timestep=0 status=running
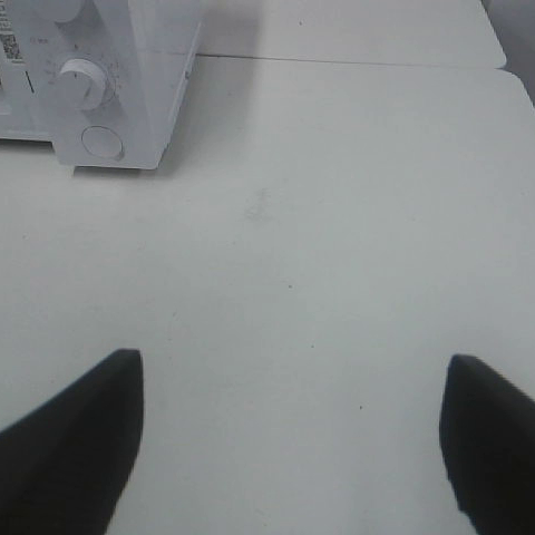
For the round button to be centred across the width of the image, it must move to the right.
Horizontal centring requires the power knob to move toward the right.
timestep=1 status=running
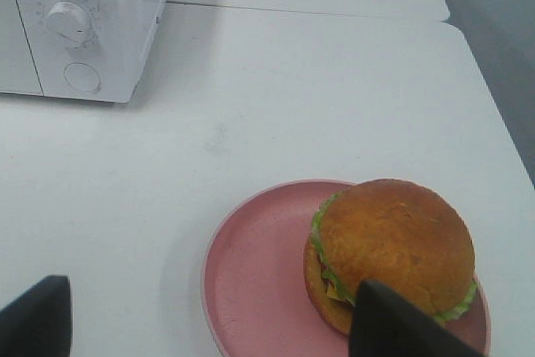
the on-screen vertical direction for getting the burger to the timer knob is up
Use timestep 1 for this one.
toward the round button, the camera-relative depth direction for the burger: farther
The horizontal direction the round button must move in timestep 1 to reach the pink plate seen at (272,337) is right.
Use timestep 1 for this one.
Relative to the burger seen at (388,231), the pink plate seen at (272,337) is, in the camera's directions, 7 cm to the left, 8 cm down and 6 cm forward.
